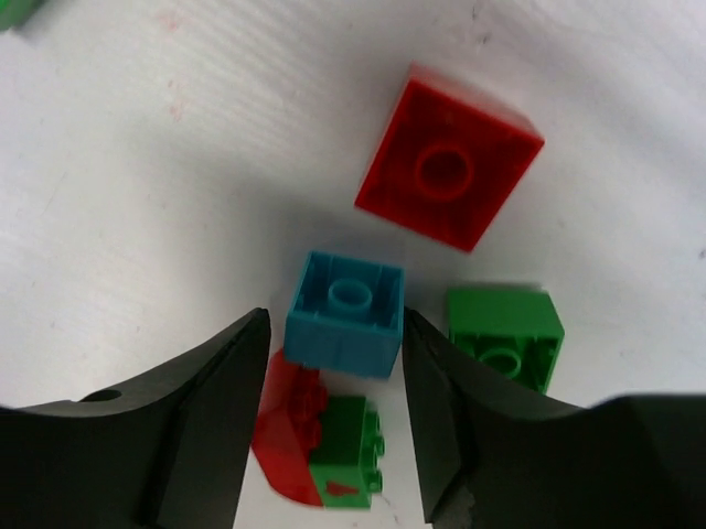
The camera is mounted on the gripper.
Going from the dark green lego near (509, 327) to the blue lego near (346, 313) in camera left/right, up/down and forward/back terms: 4.6 centimetres left, 0.4 centimetres up and 0.2 centimetres back.
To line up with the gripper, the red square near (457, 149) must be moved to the left in this image.
